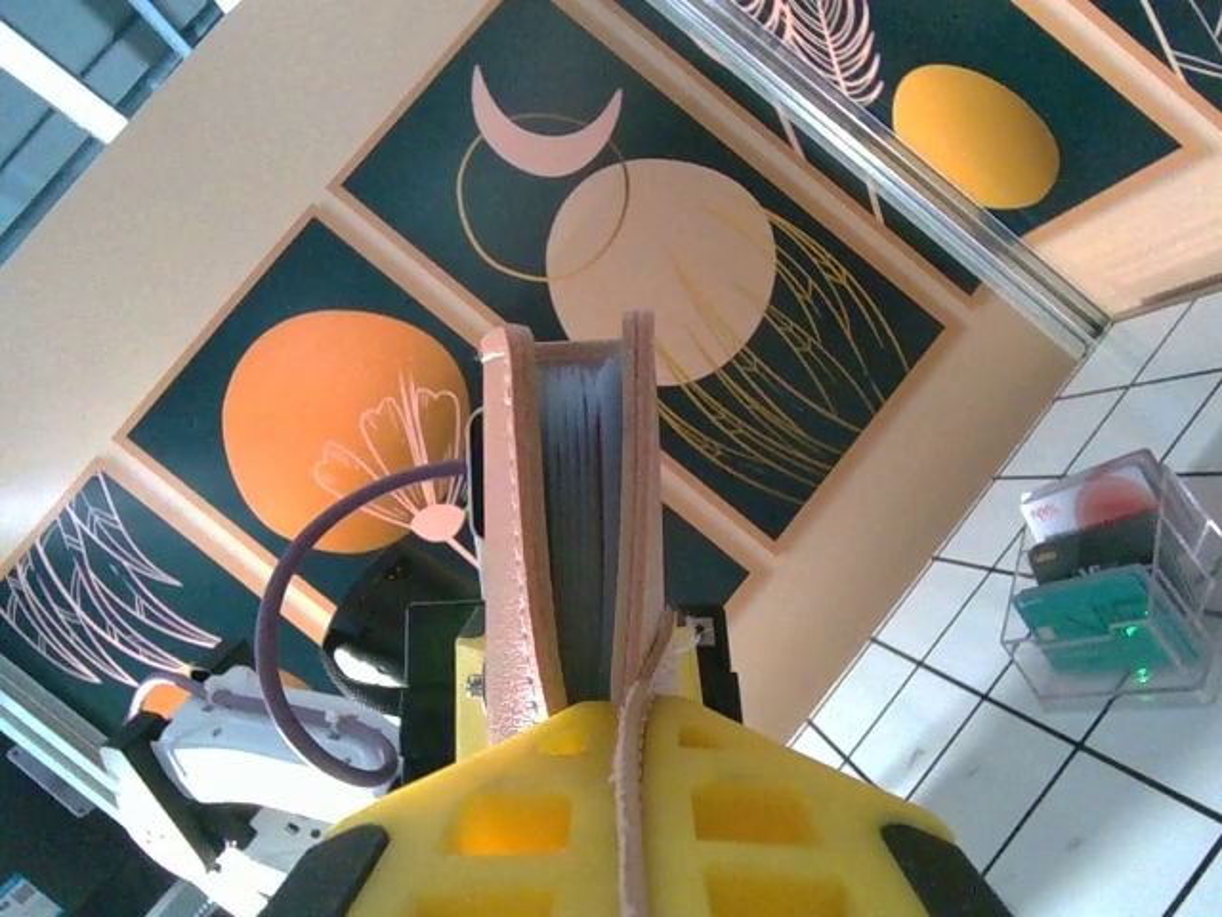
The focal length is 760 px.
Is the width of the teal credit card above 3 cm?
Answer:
yes
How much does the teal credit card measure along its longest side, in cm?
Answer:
approximately 8.5 cm
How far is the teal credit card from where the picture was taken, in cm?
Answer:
approximately 42.2 cm
